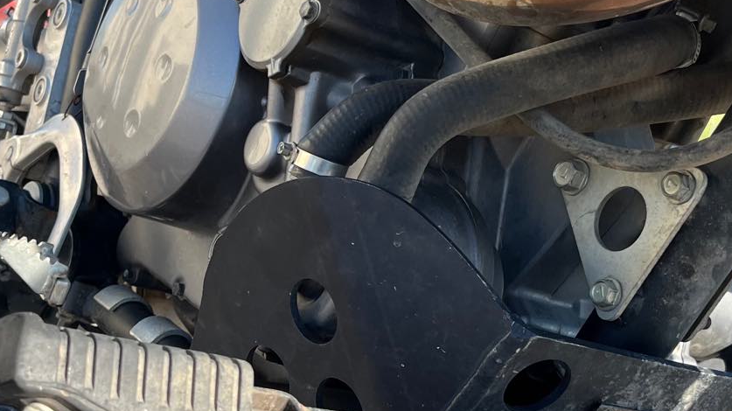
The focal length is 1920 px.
the engine case cover at pixel (172, 82) camera distance (cm) = 105
the black rubber hose at pixel (523, 91) width across (cm) = 3
camera range to the engine guard plate at pixel (450, 334) (cm) = 87
